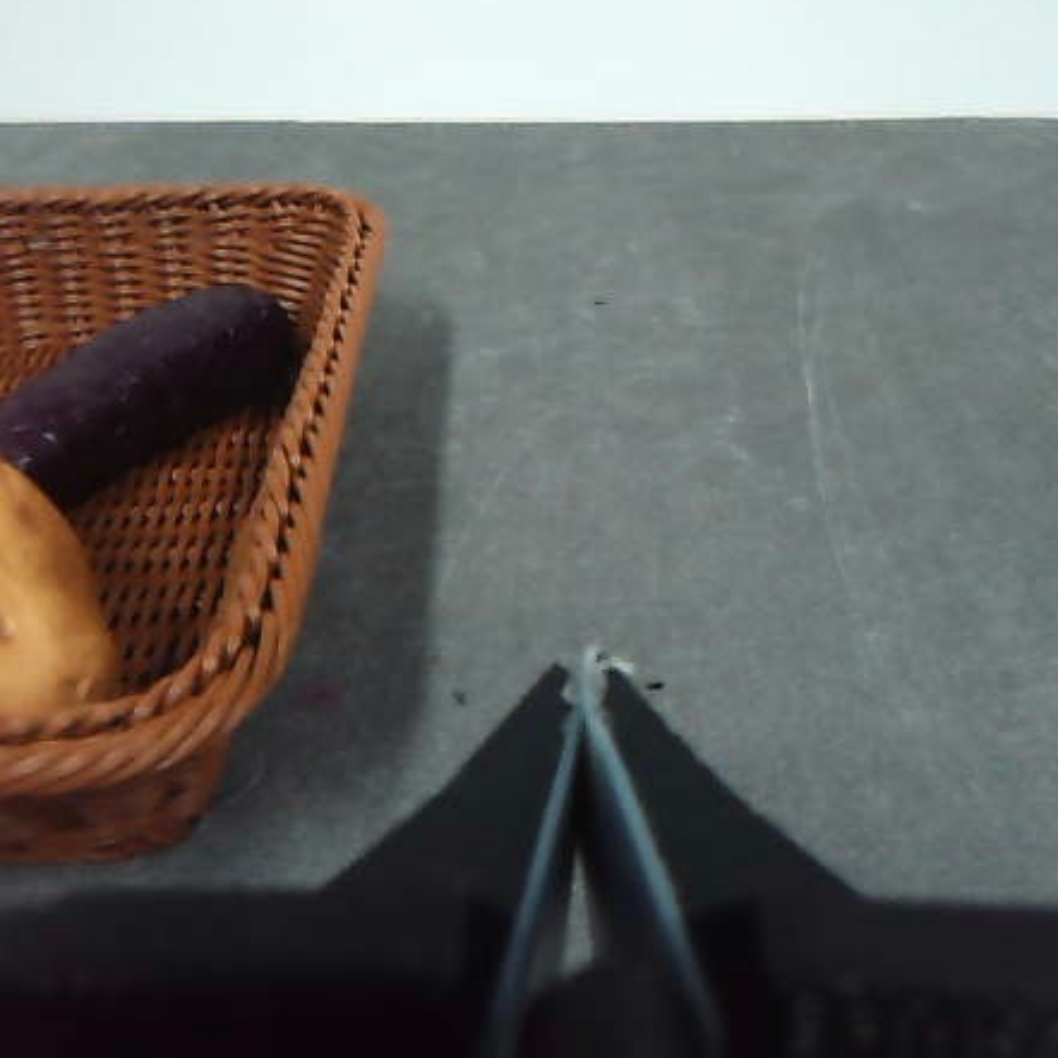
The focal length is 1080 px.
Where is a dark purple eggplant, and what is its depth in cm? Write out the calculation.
Pixel: (205, 356)
Edge pixels: (107, 329), (167, 449)
Size in the image = sqrt((167 - 107)^2 + (449 - 329)^2) = 134 px
Actual size ≈ 4.2 cm
Depth = focal length * actual size / size in the image = 1080 * 4.2 / 134 = 33.9 cm
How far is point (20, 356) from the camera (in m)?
0.408
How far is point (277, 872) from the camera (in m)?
0.245
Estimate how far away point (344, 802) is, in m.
0.261
